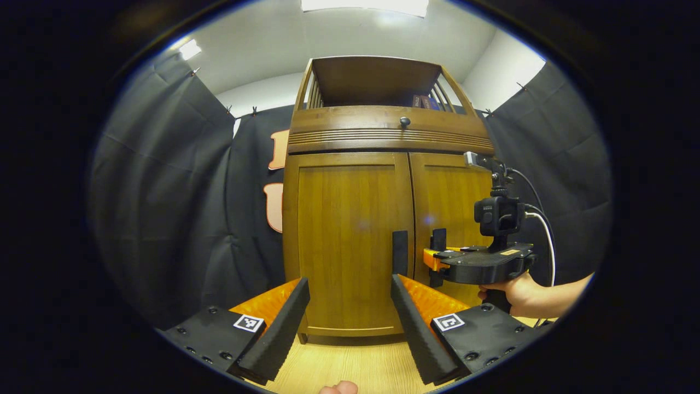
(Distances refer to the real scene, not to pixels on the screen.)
Tell me how far it is between pixel (x=326, y=313) and pixel (x=370, y=73).

approx. 1062 mm

Tell me how far it is between pixel (x=269, y=186) and the shoe cabinet @ (x=383, y=219).

approx. 880 mm

Tell me how far it is between pixel (x=324, y=164) and pixel (x=318, y=218).

approx. 138 mm

Tell me how far it is between pixel (x=322, y=151) and pixel (x=441, y=123).

approx. 342 mm

What's the z-distance of the shoe cabinet @ (x=383, y=219) from the camera?

approx. 371 mm

Which object has the greater depth, pixel (x=370, y=73) or pixel (x=318, y=218)?

pixel (x=370, y=73)

What's the camera's distance to pixel (x=322, y=151)?

approx. 402 mm

which one is more distant pixel (x=326, y=313) or pixel (x=441, y=123)

pixel (x=441, y=123)

